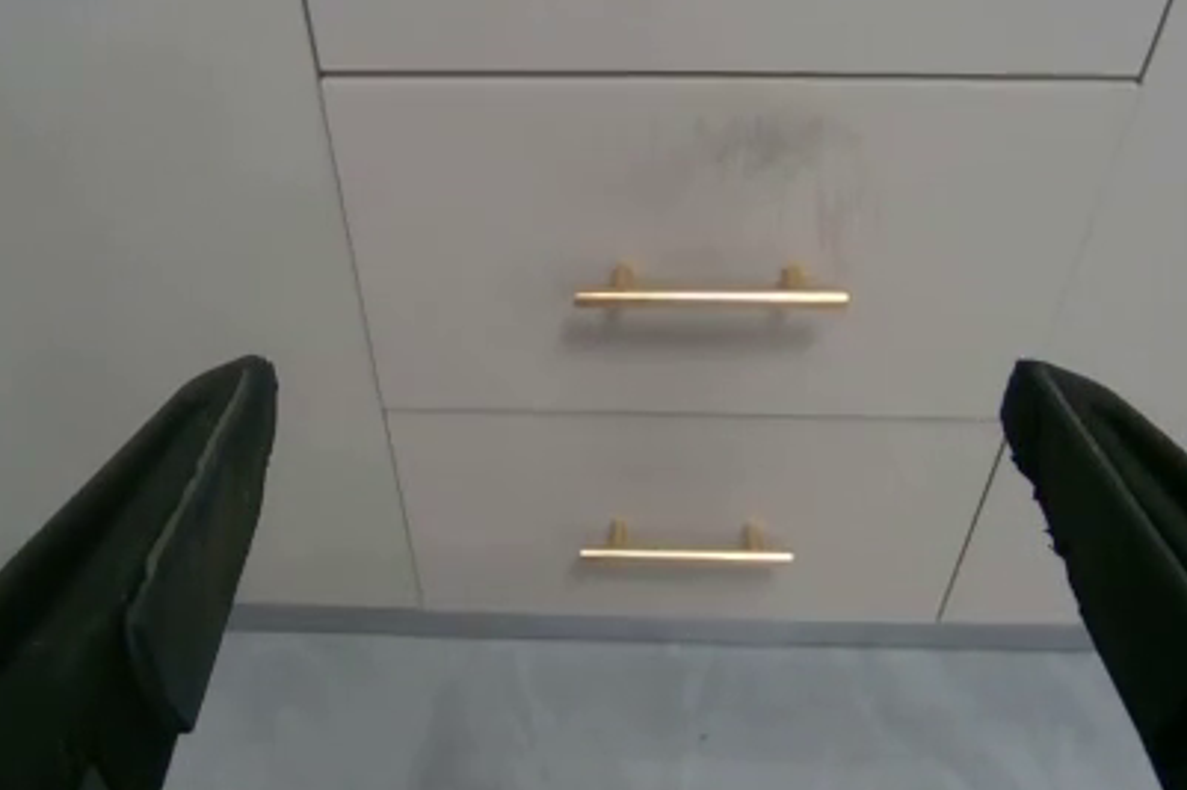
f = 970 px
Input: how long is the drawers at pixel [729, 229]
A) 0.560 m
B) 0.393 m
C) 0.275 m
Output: B
